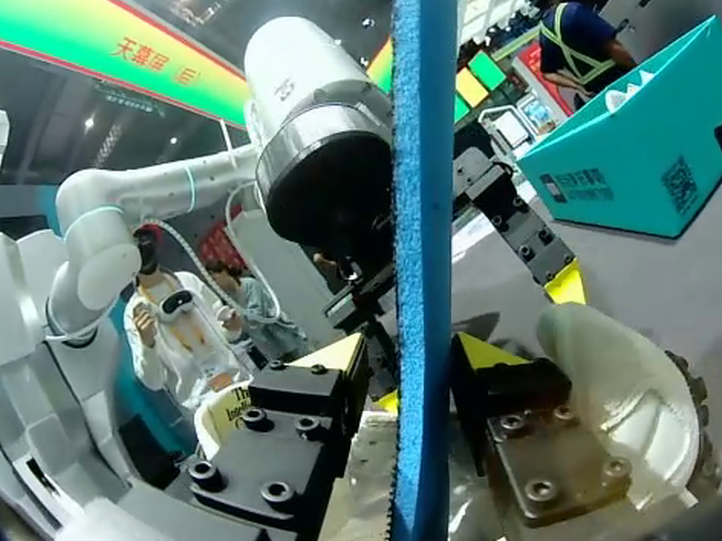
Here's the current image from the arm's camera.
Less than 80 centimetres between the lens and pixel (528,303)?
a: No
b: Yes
b
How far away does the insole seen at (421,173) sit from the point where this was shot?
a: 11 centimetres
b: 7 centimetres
b
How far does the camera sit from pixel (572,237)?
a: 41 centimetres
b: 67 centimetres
a
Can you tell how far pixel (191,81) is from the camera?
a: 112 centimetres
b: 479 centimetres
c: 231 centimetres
b
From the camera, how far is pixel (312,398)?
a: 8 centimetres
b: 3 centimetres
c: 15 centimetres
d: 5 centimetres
a
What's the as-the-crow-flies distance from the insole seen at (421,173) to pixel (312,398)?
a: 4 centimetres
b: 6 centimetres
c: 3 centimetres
b
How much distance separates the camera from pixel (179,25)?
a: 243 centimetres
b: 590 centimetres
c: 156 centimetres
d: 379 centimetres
d
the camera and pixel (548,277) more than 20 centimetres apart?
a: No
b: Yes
a
